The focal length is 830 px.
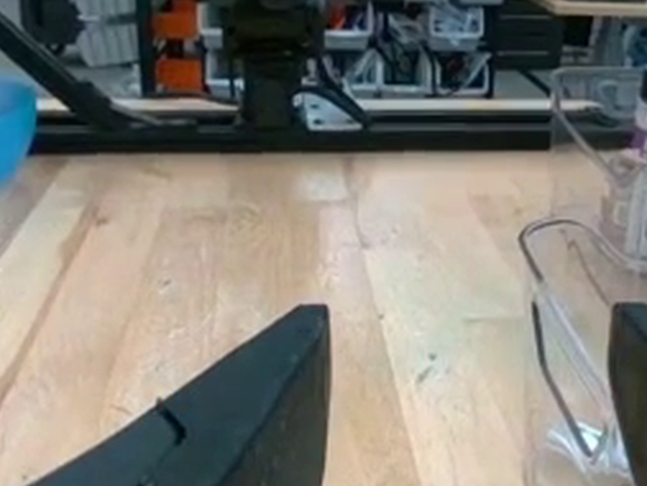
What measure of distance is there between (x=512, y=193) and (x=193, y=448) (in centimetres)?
45.7

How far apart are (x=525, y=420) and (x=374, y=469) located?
67 mm

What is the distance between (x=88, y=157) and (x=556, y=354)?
325 mm

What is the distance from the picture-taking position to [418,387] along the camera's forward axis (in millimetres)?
347

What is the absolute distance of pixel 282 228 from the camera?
46.3 cm

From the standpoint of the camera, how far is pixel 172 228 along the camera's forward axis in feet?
1.512

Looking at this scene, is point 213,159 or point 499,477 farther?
point 213,159

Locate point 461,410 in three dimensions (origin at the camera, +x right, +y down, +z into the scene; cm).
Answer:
(5.6, 6.7, 33.4)

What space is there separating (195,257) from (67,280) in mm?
63

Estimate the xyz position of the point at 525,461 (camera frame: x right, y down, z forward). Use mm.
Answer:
(76, 82, 310)

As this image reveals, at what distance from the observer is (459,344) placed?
373 millimetres

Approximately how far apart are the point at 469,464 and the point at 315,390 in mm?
233

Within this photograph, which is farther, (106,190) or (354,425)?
(106,190)

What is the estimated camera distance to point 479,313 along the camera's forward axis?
39.3 cm

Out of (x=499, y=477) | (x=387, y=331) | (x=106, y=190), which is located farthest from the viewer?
(x=106, y=190)

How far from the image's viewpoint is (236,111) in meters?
0.614

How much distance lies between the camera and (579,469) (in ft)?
1.003

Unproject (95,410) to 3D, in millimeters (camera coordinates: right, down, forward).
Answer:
(-88, 65, 333)

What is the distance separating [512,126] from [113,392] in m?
0.361

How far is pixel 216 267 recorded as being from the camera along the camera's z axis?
0.428 meters

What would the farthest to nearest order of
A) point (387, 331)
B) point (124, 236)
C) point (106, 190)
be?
point (106, 190) > point (124, 236) > point (387, 331)

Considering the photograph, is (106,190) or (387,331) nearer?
(387,331)

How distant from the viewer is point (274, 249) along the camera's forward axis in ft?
1.455
